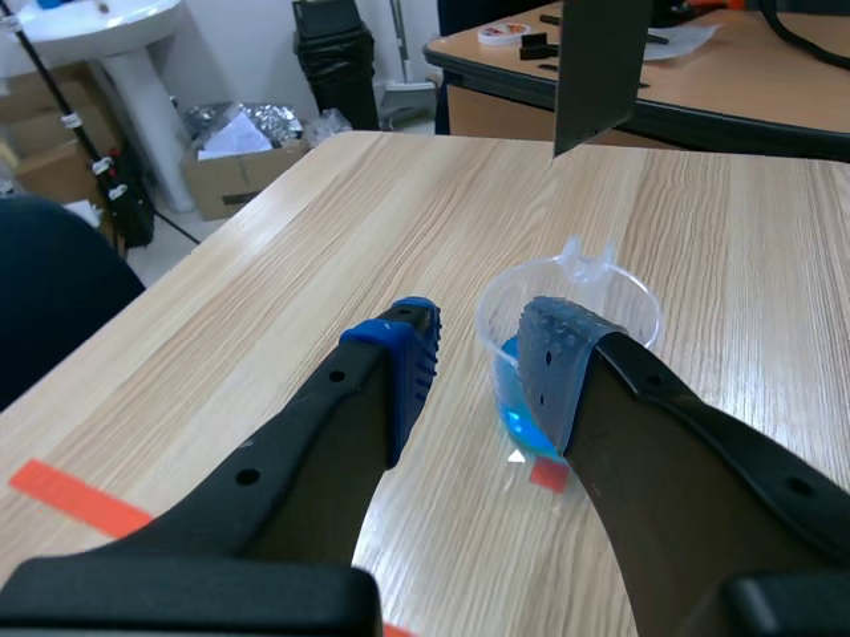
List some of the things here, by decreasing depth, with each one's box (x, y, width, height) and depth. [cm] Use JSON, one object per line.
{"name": "cardboard box", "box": [182, 141, 125, 79], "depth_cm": 204.3}
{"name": "black trash can", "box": [292, 0, 88, 130], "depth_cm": 203.9}
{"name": "cardboard box", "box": [0, 65, 122, 90], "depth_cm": 192.9}
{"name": "cardboard box", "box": [15, 141, 111, 114], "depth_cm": 186.0}
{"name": "white pedestal sink", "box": [17, 0, 178, 211], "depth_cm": 178.9}
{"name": "white tape roll", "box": [478, 23, 53, 23], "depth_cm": 88.1}
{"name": "dark blue chair", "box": [0, 196, 145, 214], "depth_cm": 56.0}
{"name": "clear plastic cup", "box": [475, 238, 188, 224], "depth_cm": 29.7}
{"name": "blue object", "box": [495, 336, 71, 128], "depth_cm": 28.8}
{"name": "blue object", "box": [340, 297, 101, 171], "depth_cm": 12.4}

